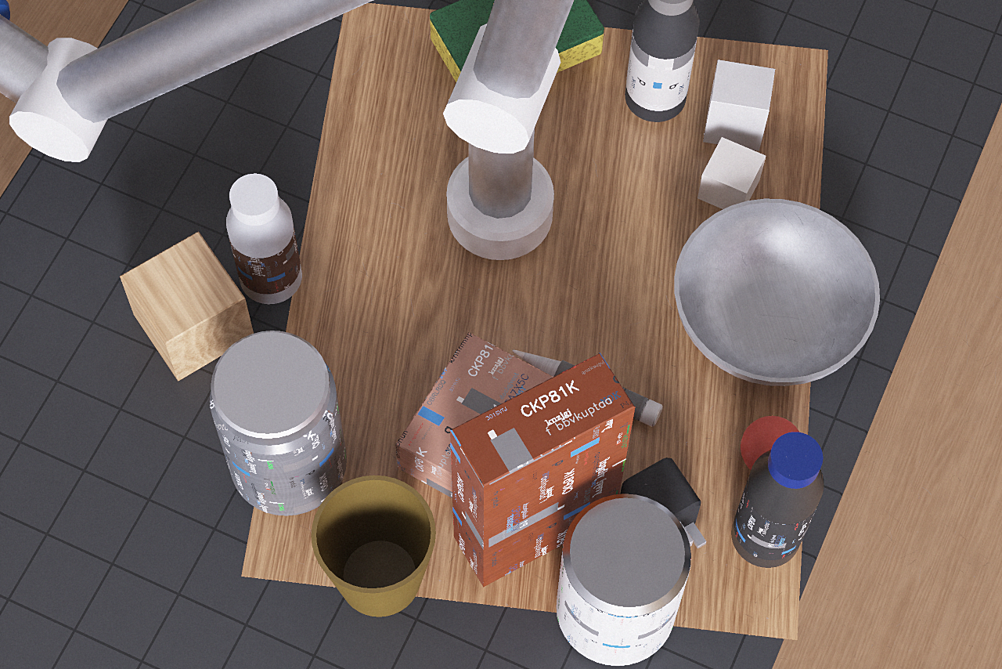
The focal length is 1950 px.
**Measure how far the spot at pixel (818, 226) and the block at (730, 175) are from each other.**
0.2ft

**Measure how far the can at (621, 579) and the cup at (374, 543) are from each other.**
0.6ft

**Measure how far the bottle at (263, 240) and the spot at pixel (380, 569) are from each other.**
0.7ft

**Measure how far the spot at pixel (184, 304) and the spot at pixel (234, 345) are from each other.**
0.3ft

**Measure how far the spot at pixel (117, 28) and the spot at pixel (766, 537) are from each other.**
2.0ft

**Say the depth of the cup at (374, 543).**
4.0ft

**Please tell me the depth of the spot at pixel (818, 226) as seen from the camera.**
4.3ft

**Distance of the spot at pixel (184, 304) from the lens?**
4.1ft

